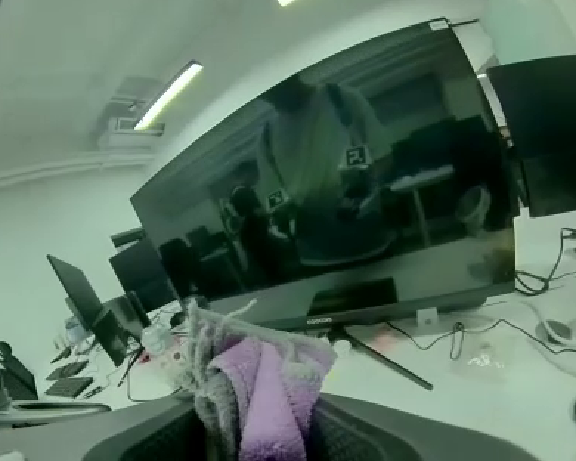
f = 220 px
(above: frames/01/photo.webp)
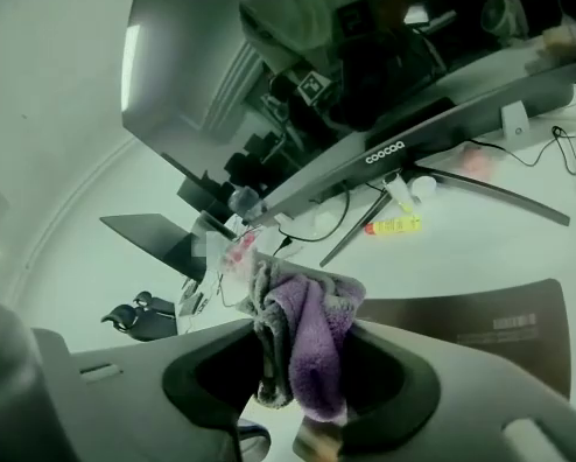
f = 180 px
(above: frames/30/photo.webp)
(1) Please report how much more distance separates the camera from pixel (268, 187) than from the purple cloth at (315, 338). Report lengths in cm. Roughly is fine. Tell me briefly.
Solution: Roughly 20 cm farther from the camera.
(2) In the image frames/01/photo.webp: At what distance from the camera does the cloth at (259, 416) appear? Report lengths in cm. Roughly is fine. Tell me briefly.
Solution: Estimated at 6 cm.
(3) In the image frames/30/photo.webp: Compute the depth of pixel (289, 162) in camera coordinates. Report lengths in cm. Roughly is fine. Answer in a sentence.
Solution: I'd say 22 cm.
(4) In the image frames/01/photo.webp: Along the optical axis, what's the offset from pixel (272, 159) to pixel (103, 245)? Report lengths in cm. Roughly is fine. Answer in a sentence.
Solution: Pixel (103, 245) is 225 cm farther back.
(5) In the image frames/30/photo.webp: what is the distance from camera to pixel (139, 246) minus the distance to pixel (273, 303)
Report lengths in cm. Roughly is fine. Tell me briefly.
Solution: 33 cm farther.
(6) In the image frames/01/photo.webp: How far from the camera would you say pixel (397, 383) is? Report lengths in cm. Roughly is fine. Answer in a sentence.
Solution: The depth is 28 cm.
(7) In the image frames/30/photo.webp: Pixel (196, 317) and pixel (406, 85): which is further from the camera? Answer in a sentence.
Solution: Pixel (196, 317) lies farther out.
